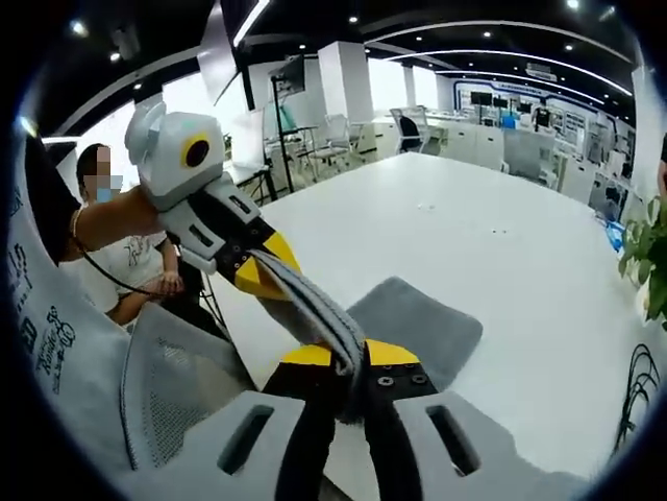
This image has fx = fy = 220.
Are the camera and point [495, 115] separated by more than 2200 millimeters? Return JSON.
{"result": true}
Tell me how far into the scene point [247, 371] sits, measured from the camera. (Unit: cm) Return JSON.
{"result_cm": 27.8}
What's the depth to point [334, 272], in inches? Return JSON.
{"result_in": 17.3}
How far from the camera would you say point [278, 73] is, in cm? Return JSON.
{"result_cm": 155.5}
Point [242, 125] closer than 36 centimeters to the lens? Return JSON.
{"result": false}
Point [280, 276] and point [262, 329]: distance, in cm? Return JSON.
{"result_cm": 25.0}
